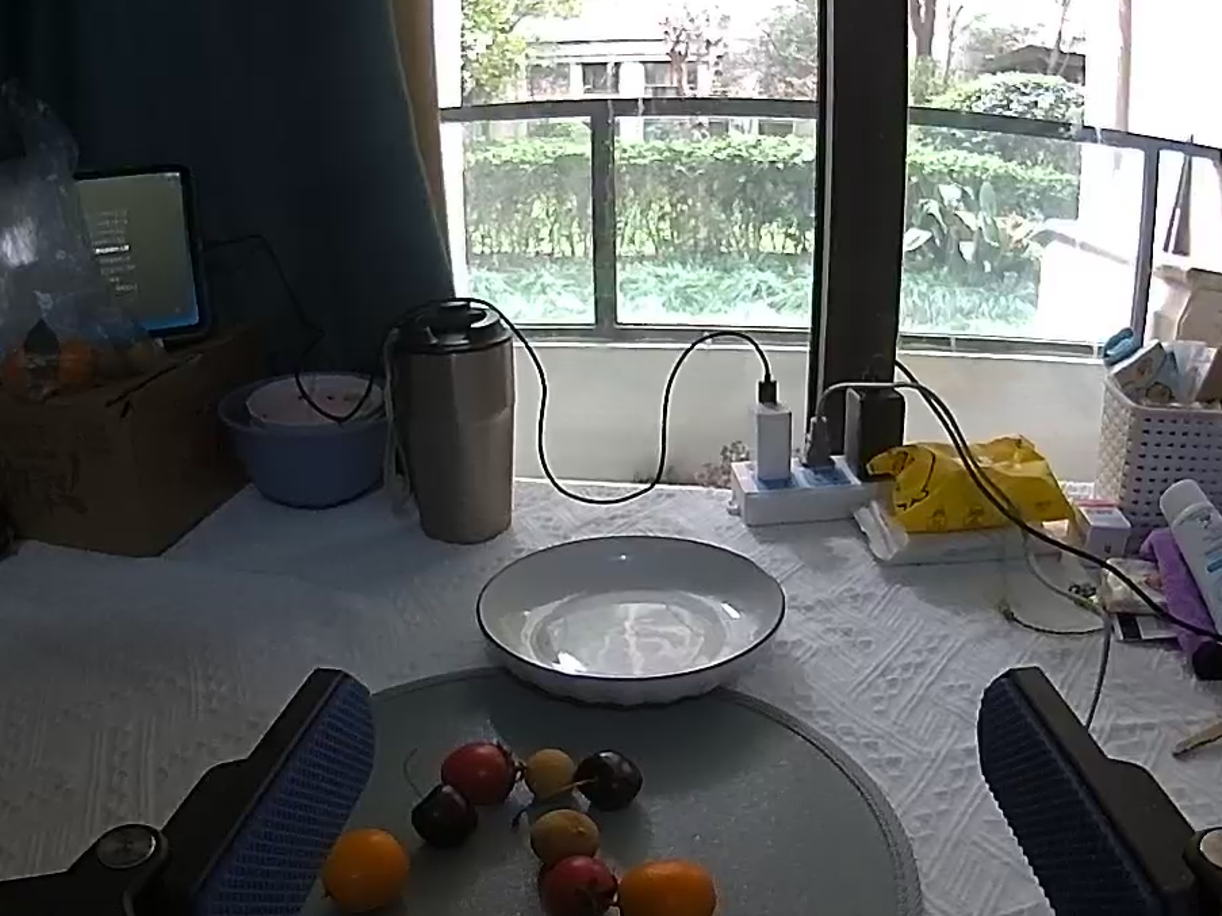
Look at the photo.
camera proximity the round grey mat located at (x=770, y=912) vs the yellow bag located at (x=937, y=494) ... The round grey mat
Euclidean the brown box located at (x=80, y=459)–the silver cup located at (x=455, y=425) ... 0.298 m
greater camera distance (the white bowl located at (x=631, y=617), the blue basin located at (x=303, y=445)) ... The blue basin
the silver cup located at (x=455, y=425) depth (from camera) ... 0.572 m
width (the silver cup located at (x=455, y=425)) ... 0.090 m
